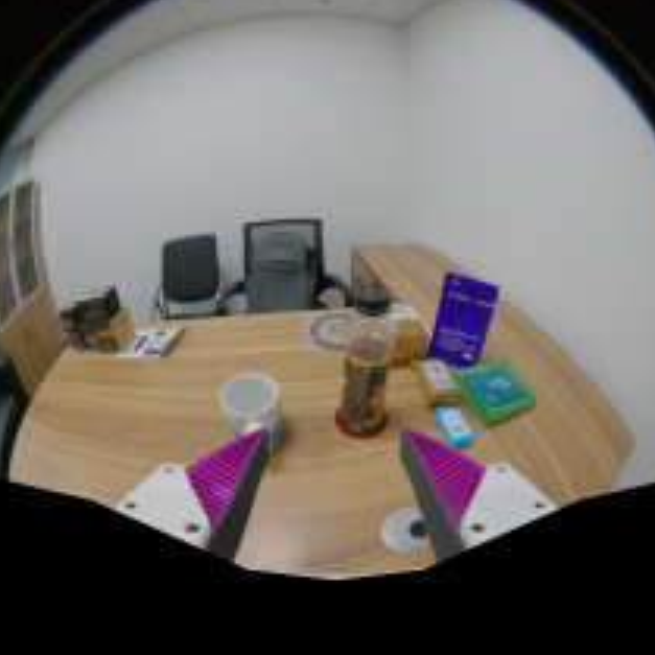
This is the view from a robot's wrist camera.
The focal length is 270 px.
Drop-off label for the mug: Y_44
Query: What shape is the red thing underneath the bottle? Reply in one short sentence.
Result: It is round and flat, like a disc.
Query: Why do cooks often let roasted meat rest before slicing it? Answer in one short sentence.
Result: Resting helps the meat hold on to its juices when it is cut.
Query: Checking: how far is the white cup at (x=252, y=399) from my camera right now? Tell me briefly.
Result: Looks like 0.42 meters.
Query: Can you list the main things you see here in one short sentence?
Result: I can see a mug, a bottle on a coaster, a purple pouch, a green packet, some small boxes, a wooden desk and two chairs.
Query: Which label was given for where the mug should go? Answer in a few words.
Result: The label is Y_44.
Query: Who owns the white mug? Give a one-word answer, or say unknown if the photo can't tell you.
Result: Unknown
